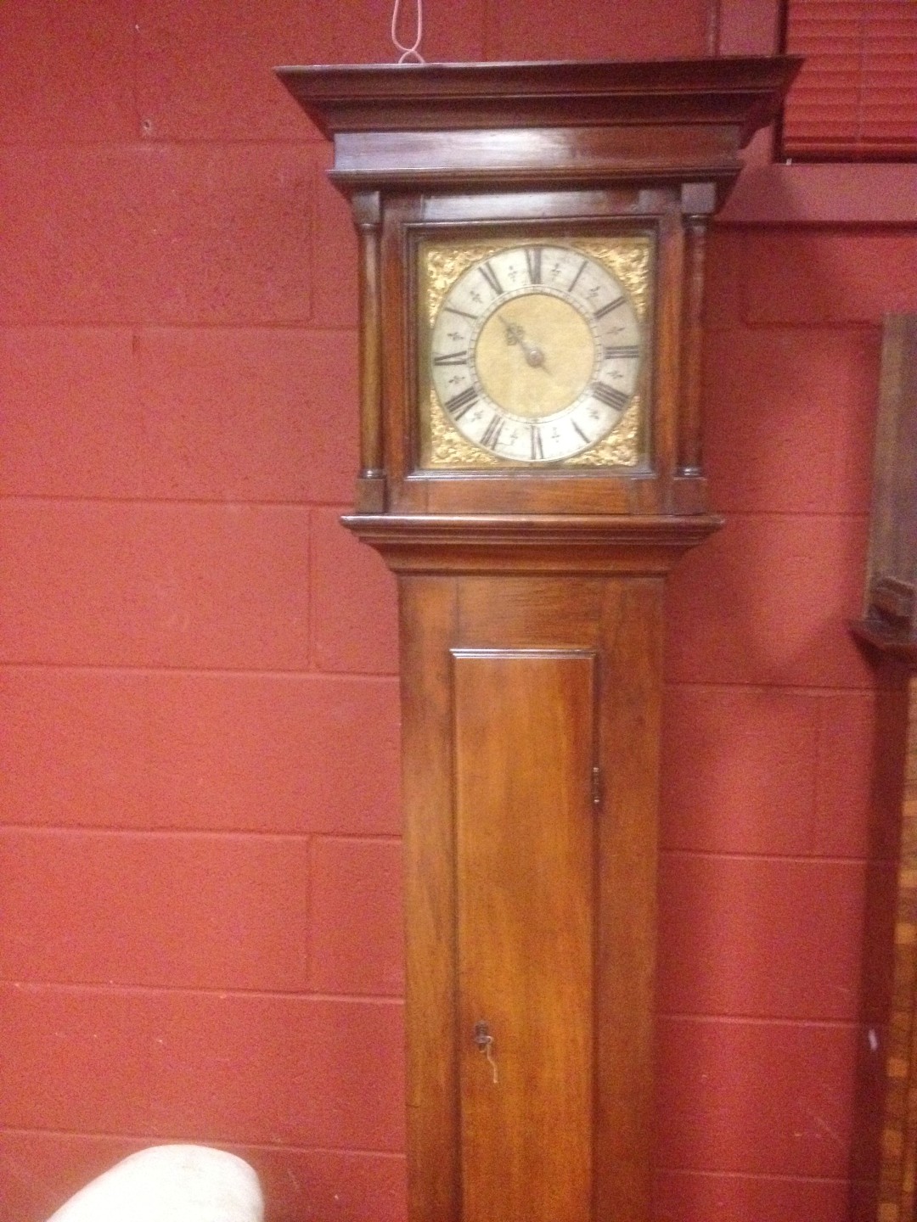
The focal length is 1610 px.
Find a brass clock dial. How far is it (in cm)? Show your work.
Pixel: (536, 351)
Edge pixels: (469, 461), (592, 253)
Span in the image = sqrt((592 - 469)**2 + (461 - 253)**2) = 242 px
True span ~ 26.9 cm
Depth = focal length * true span / span in the image = 1610 * 26.9 / 242 = 179.0 cm
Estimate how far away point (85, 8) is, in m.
2.12
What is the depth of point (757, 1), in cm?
201.3
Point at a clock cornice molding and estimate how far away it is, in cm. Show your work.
Pixel: (541, 122)
Edge pixels: (317, 122), (775, 115)
Span in the image = sqrt((775 - 317)**2 + (122 - 115)**2) = 458 px
True span ~ 49.4 cm
Depth = focal length * true span / span in the image = 1610 * 49.4 / 458 = 173.7 cm
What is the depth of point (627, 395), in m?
1.79
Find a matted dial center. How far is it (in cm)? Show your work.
Pixel: (535, 355)
Edge pixels: (508, 411), (561, 299)
Span in the image = sqrt((561 - 508)**2 + (411 - 299)**2) = 124 px
True span ~ 13.8 cm
Depth = focal length * true span / span in the image = 1610 * 13.8 / 124 = 179.2 cm
